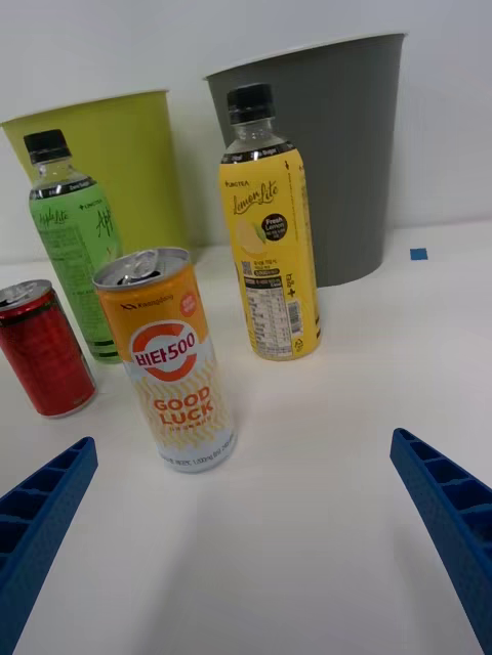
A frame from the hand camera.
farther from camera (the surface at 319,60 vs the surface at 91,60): the surface at 91,60
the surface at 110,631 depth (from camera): 0.184 m
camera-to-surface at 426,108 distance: 0.496 m
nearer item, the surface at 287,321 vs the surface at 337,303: the surface at 287,321
